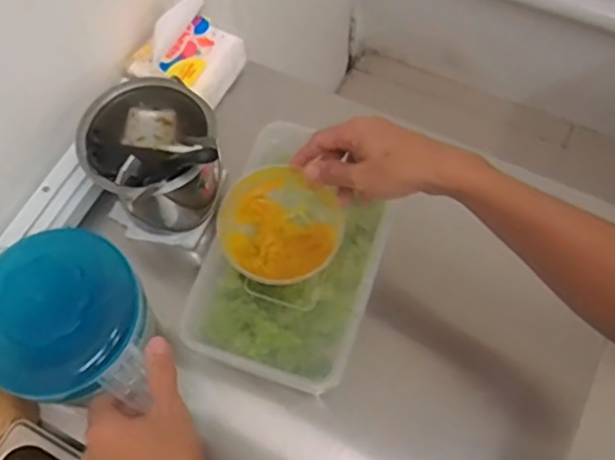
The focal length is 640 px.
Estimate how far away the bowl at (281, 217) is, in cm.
59.4
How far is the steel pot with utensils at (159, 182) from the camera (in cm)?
65.8
